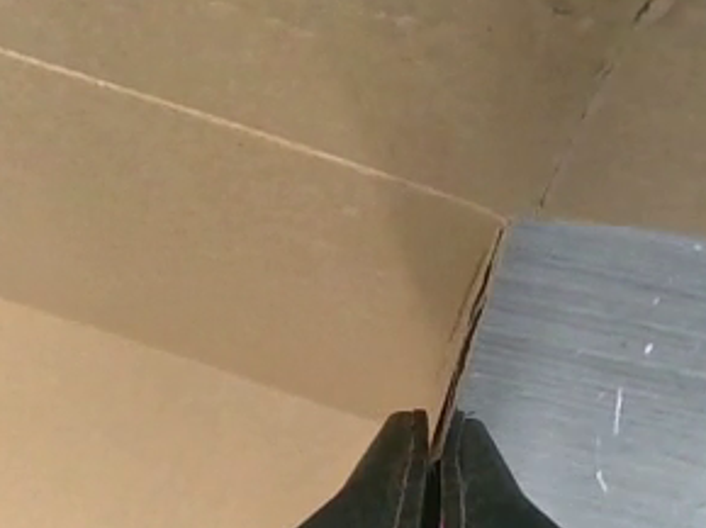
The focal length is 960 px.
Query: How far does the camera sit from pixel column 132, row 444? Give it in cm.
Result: 36.9
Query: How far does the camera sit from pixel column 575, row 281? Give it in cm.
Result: 34.7
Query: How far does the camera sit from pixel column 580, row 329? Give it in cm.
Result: 34.4
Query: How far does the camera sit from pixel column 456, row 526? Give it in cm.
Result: 9.7
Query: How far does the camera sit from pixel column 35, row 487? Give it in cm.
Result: 37.4
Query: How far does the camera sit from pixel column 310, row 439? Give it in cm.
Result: 35.4
